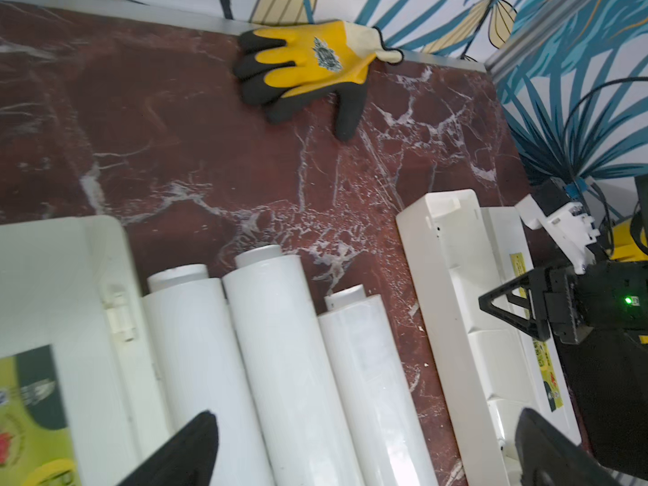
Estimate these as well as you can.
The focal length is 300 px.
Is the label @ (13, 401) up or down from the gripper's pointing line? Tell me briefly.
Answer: Go down.
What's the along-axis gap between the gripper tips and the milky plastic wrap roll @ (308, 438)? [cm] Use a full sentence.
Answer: The approach-axis offset between the TCP and the milky plastic wrap roll @ (308, 438) is 8.5 centimetres.
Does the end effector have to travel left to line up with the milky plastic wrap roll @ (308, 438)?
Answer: yes
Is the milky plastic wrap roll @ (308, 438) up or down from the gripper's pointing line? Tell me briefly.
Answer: Shift down.
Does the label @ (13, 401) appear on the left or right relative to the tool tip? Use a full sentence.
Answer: To grasp the label @ (13, 401), the jaws have to slide left.
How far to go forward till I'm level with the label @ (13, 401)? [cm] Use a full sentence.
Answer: Along where the gripper points, the separation between its tips and the label @ (13, 401) is 3.4 centimetres.
